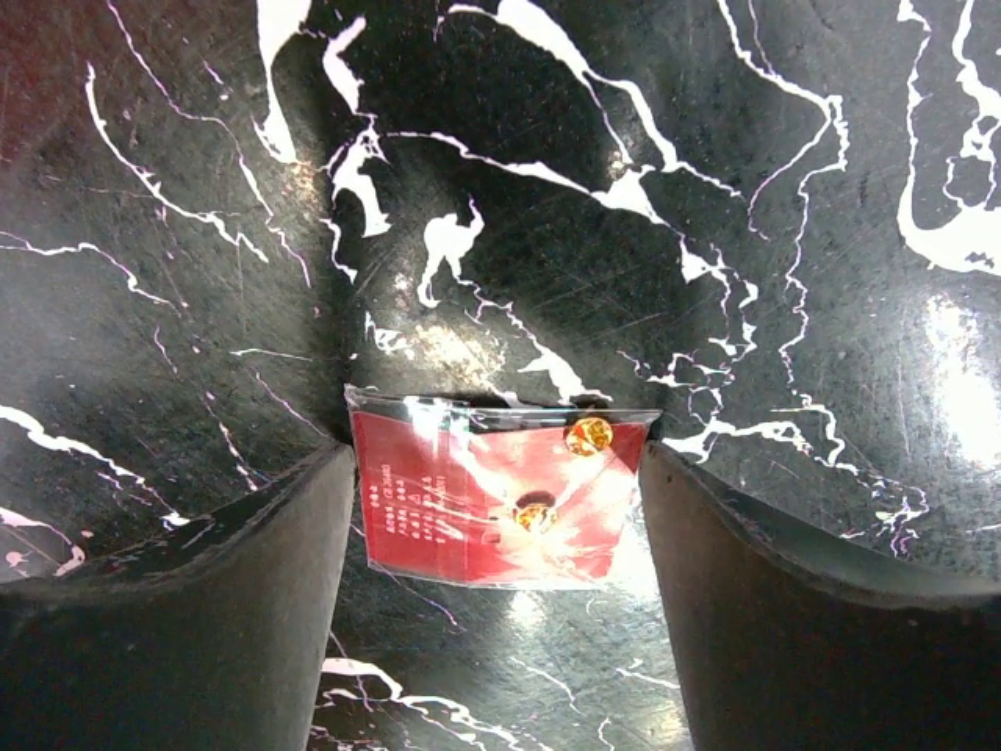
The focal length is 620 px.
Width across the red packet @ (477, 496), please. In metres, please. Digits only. 0.069
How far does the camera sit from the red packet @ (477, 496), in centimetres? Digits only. 15.4
